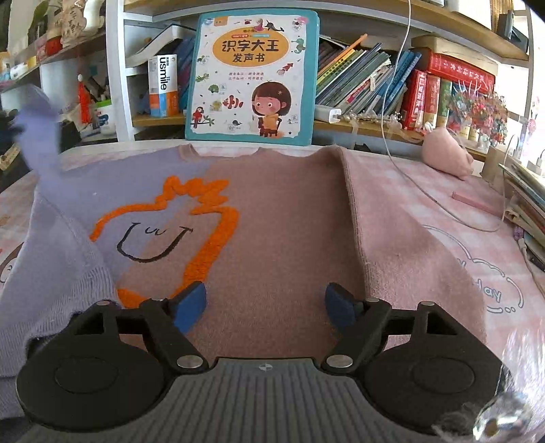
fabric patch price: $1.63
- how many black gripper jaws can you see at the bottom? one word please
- two
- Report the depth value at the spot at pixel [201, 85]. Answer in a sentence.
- It's about 17.2 inches away.
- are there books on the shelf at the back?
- yes, there are
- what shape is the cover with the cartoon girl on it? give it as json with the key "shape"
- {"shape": "rectangle"}
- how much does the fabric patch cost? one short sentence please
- the fabric patch costs $1.63.
